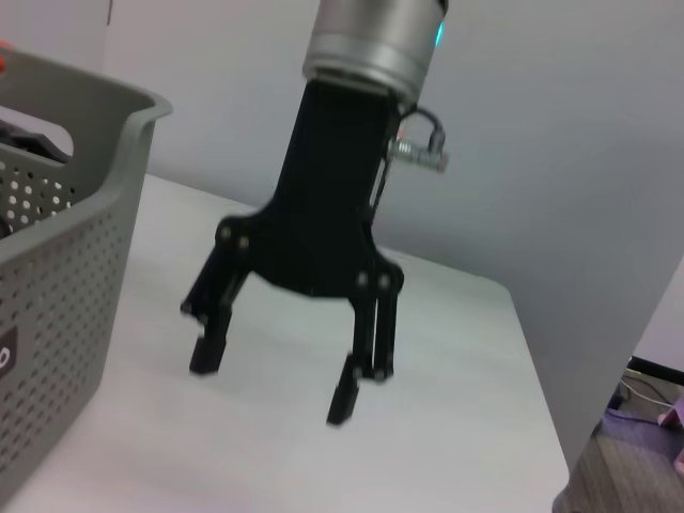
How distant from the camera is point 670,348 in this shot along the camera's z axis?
243.9 centimetres

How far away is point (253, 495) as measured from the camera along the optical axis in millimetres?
379

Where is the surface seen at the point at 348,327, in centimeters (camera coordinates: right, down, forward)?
(1.4, 6.3, 60.7)

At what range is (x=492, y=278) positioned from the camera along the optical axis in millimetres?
883

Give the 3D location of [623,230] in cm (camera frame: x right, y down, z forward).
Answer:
(36.6, -3.8, 83.2)

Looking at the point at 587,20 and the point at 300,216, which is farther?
the point at 587,20

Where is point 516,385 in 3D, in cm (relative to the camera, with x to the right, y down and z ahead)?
(16.7, 11.4, 59.7)

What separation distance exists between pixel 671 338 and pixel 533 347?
1.803m

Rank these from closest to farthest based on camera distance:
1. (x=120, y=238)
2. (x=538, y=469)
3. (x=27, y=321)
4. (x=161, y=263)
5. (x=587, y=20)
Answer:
(x=27, y=321), (x=120, y=238), (x=538, y=469), (x=161, y=263), (x=587, y=20)

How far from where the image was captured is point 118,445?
386mm

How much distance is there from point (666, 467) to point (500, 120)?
1.560m

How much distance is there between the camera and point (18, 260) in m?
0.257

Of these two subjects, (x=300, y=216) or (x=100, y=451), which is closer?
(x=300, y=216)

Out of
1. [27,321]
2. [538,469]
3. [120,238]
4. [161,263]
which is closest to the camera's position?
[27,321]

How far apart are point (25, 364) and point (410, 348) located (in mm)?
376

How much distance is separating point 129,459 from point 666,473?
75.56 inches

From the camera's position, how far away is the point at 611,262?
84.9 cm

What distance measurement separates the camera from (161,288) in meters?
0.574

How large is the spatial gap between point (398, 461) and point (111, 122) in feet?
0.943

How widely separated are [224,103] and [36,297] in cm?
60.8

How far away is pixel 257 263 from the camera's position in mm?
307

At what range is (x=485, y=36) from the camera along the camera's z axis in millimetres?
787

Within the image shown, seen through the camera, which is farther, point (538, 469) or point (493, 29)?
point (493, 29)
